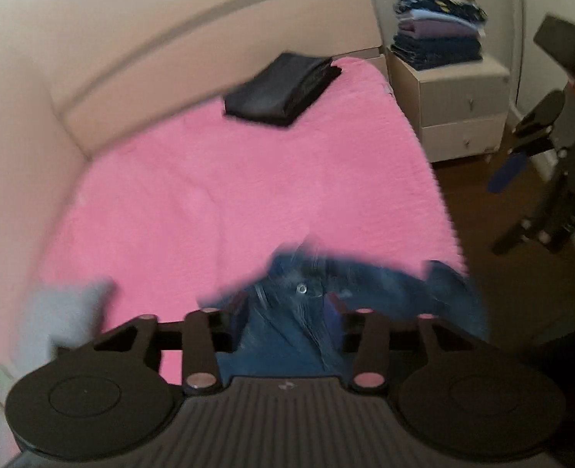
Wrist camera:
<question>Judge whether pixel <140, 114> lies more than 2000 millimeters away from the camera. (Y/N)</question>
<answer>N</answer>
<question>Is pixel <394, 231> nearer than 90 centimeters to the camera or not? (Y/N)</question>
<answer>Y</answer>
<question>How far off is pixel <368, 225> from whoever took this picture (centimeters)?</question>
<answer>Approximately 49.4 centimeters.</answer>
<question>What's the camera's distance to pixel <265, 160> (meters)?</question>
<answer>Looks like 0.689 meters.</answer>
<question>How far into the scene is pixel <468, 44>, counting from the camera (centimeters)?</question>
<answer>Estimated at 72.3 centimeters.</answer>
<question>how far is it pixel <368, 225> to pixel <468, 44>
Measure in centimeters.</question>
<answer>I get 88.6 centimeters.</answer>
